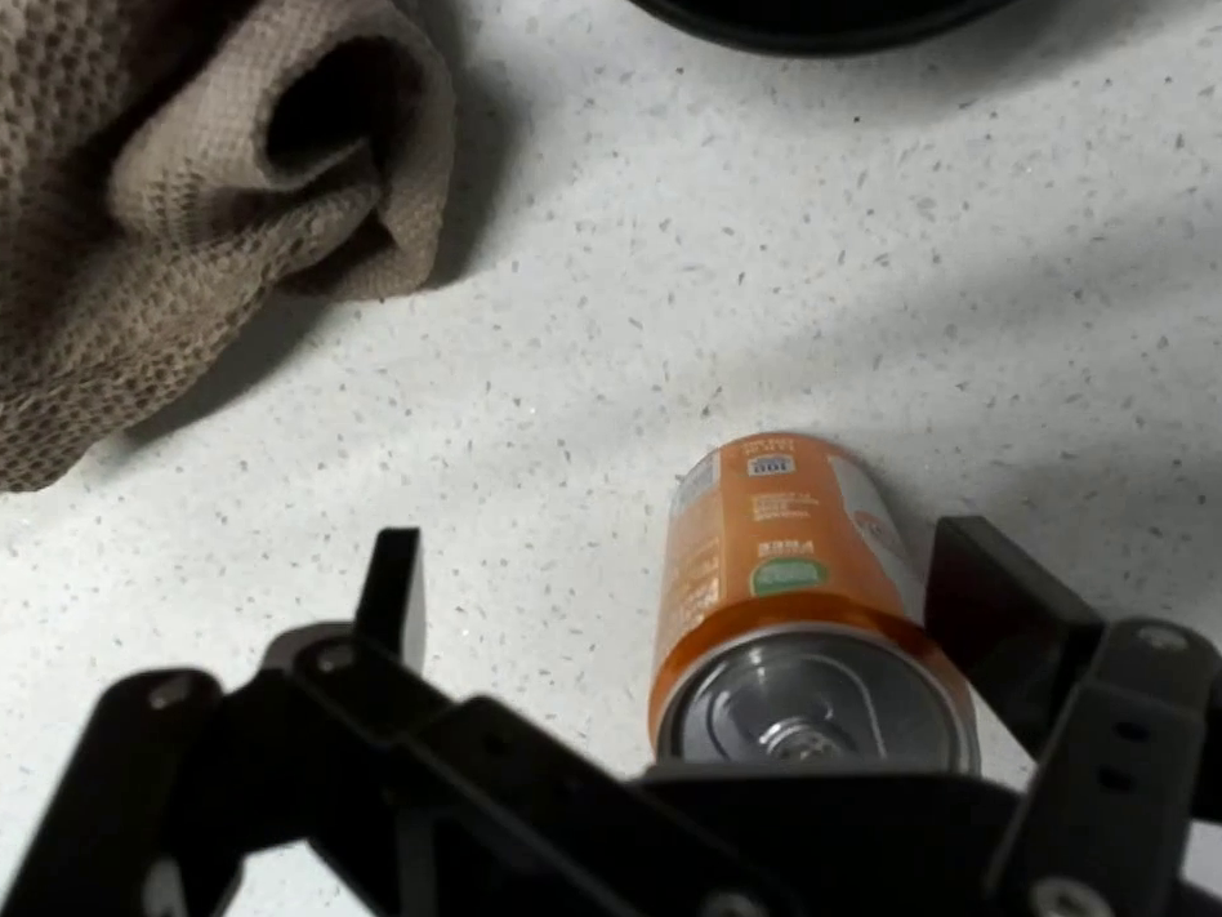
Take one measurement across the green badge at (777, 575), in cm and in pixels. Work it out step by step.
Actual size ≈ 1.4 cm
Edges: (751, 581), (824, 566)
Size in pixels = √((824 - 751)² + (581 - 566)²) = 75 px
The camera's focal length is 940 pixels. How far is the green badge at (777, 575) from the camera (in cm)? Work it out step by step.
Distance = focal length × actual size / size in pixels = 940 × 1.4 / 75 = 17.5 cm
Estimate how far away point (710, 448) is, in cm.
25.6
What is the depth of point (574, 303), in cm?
25.1
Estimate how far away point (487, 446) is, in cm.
26.9
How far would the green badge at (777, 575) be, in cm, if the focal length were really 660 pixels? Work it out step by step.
Distance = focal length × actual size / size in pixels = 660 × 1.4 / 75 = 12.3 cm
